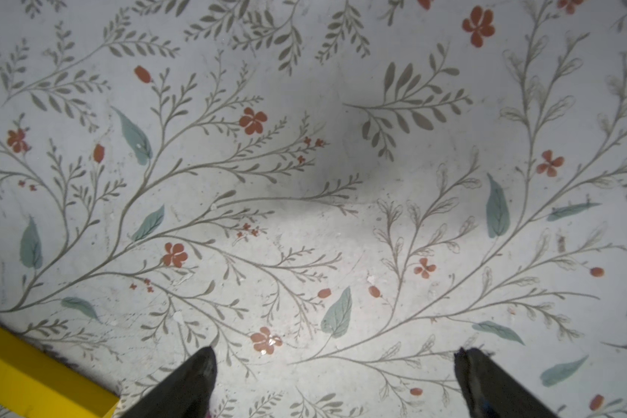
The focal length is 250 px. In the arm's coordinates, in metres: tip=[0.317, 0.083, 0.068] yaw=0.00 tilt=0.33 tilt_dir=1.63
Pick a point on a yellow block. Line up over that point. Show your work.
Yellow block: at (63, 416)
Where the gripper would land: (346, 293)
Offset right in the image ≈ -0.176 m
Offset up in the image ≈ -0.072 m
Image right, in the arm's axes = (cos(yaw), sin(yaw)) = (cos(0.00), sin(0.00)) = (1.000, 0.000)
Image up, in the arm's axes = (-sin(yaw), cos(yaw)) = (0.000, 1.000)
Move = offset right × image right + offset up × image up = -0.176 × (1.000, 0.000) + (-0.072) × (0.000, 1.000) = (-0.176, -0.072) m
Target = tip + move = (0.317, 0.083) + (-0.176, -0.072) = (0.141, 0.011) m
Length of the move = √((-0.176)² + (-0.072)²) = 0.190 m
Lined up before moving (within 0.02 m)? 0.190 ≥ 0.02, so no
